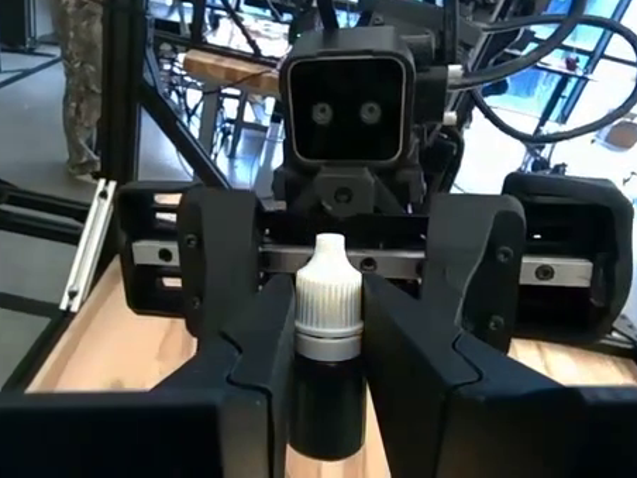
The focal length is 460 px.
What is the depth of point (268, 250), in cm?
16.9
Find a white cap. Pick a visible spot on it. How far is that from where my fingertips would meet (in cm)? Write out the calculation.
Where the fingertips would meet: at (337, 299), depth ≈ 10.9 cm
White cap: at (330, 279), depth ≈ 9.4 cm
Ahead = object depth - fingertip depth = 9.4 - 10.9 = -1.5 cm
Right of the fingertips ≈ -0.3 cm
Down from the fingertips ≈ -0.7 cm
Straight-line distance = √(ahead² + right² + down²) = √((-1.5)² + (-0.3)² + (-0.7)²) = 1.7 cm
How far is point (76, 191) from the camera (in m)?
2.160
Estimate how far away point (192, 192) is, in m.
0.162
